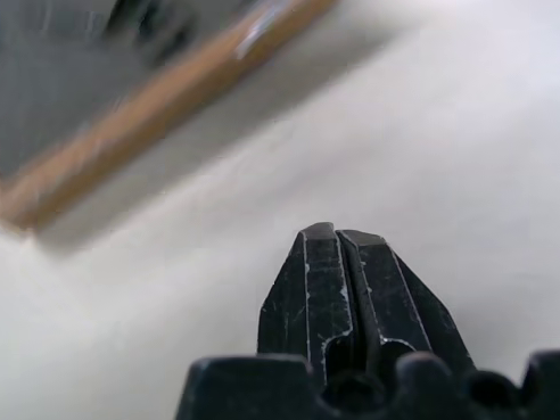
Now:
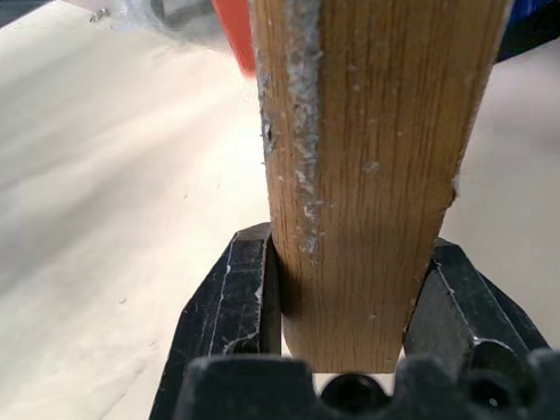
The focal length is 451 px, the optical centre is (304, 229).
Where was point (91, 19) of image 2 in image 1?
out of view
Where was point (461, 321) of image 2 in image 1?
on the gripper
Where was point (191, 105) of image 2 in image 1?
out of view
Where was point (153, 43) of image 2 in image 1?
out of view
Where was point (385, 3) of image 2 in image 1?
out of view
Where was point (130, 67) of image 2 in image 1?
out of view
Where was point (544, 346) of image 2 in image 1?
on the gripper
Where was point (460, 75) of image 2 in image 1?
moved
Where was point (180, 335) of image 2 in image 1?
on the gripper
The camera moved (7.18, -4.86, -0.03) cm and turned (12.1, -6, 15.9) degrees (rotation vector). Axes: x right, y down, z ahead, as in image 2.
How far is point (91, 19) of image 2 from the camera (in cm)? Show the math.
Match in image 1: out of view, so can't triangulate
Estimated depth ≈ 52.2 cm
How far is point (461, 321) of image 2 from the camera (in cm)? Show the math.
Match in image 1: it moves with the camera, so can't triangulate
Estimated depth ≈ 6.8 cm
